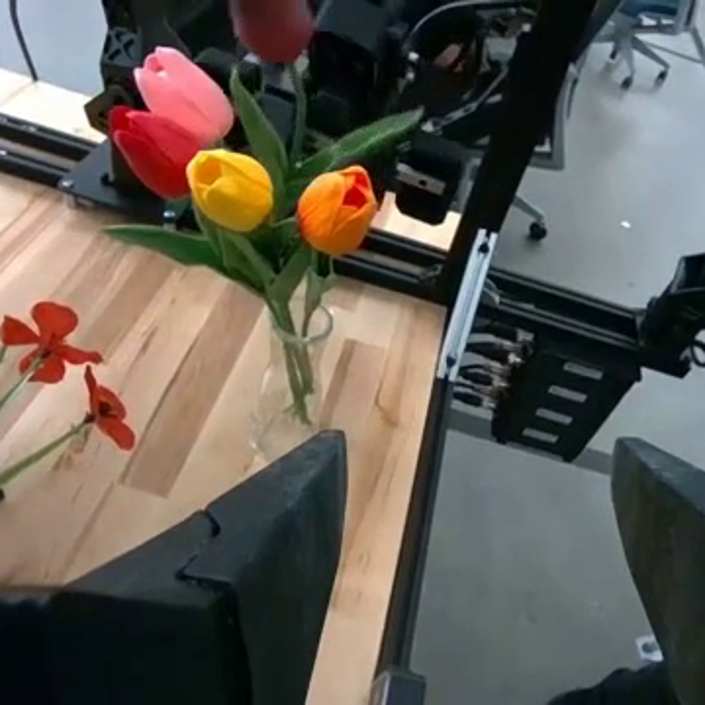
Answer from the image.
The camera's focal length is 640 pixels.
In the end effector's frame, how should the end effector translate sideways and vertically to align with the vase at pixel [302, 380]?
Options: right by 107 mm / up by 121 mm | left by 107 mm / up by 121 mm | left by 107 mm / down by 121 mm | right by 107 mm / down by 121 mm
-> left by 107 mm / down by 121 mm
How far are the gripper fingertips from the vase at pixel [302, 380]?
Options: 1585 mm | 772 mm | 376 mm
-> 376 mm
